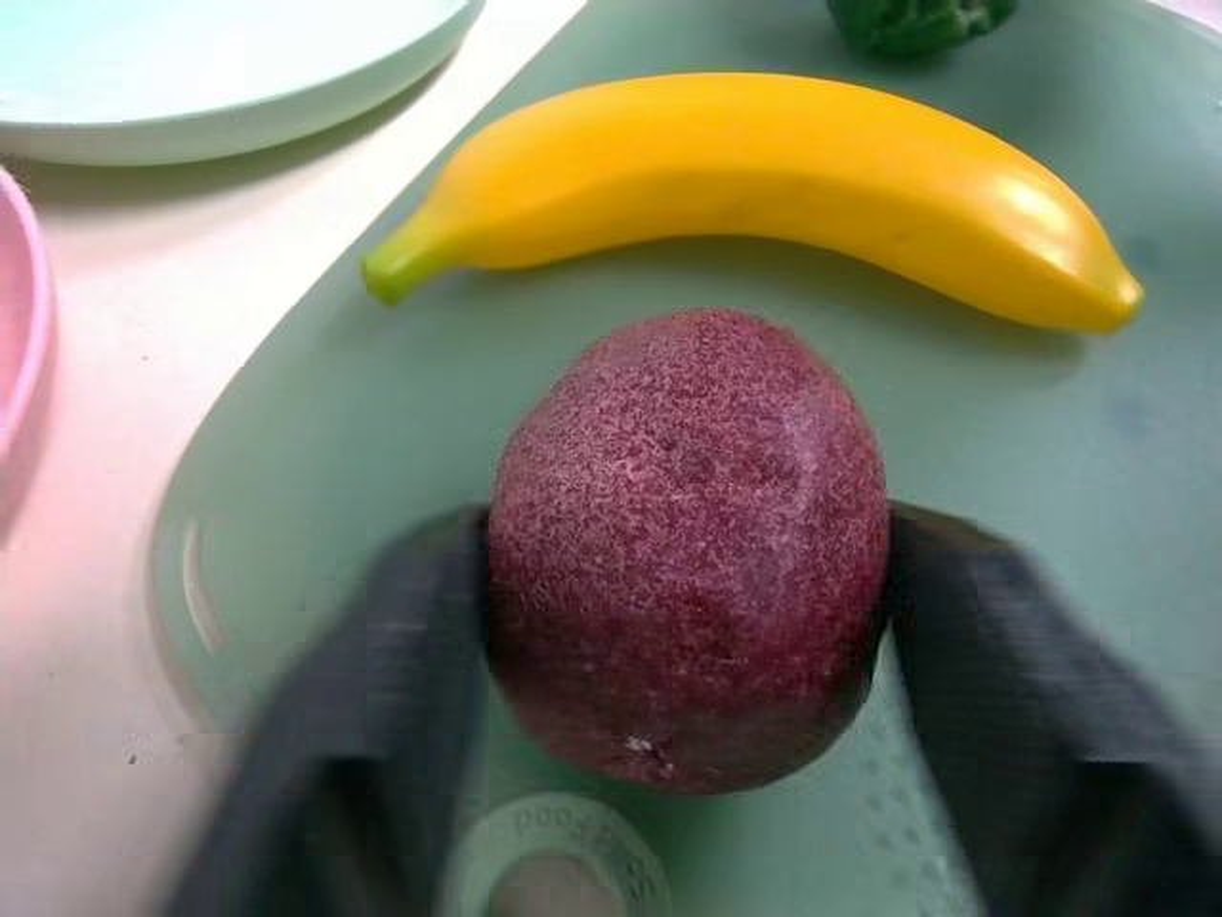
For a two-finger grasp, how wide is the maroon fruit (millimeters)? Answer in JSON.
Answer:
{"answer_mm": 49}
